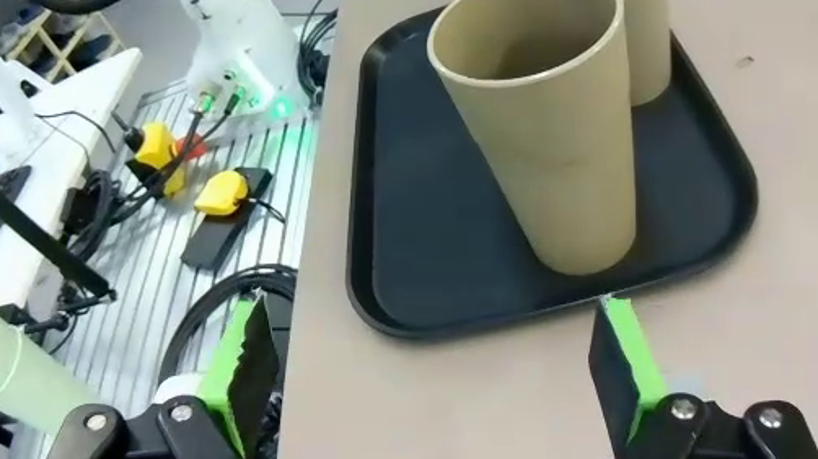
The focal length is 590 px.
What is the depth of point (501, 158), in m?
0.266
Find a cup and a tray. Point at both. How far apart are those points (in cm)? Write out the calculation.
Cup: pixel (525, 51), depth ≈ 30.6 cm
Tray: pixel (442, 266), depth ≈ 37.8 cm
Difference across the image ≈ 13.3 cm
Depth difference = 37.8 - 30.6 = 7.2 cm
Total distance = √(difference across the image² + depth difference²) = √(13.3² + 7.2²) = 15.1 cm
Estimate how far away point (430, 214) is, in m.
0.417
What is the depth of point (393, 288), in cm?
38.3
